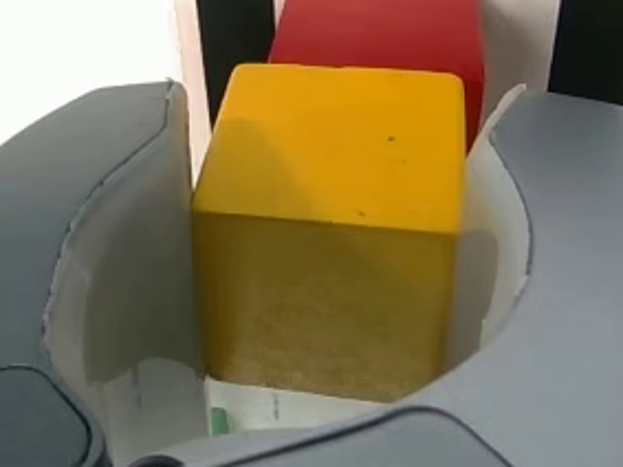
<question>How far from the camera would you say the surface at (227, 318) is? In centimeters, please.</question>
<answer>Approximately 12.3 cm</answer>
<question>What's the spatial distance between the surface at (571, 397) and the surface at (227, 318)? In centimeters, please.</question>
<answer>Approximately 6.3 cm</answer>
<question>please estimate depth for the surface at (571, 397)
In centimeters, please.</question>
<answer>Approximately 6.8 cm</answer>
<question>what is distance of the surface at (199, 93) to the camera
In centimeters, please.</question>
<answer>Approximately 21.0 cm</answer>
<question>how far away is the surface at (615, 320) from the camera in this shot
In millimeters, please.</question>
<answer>Approximately 74 mm</answer>
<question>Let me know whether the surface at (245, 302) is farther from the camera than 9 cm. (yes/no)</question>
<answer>Yes</answer>
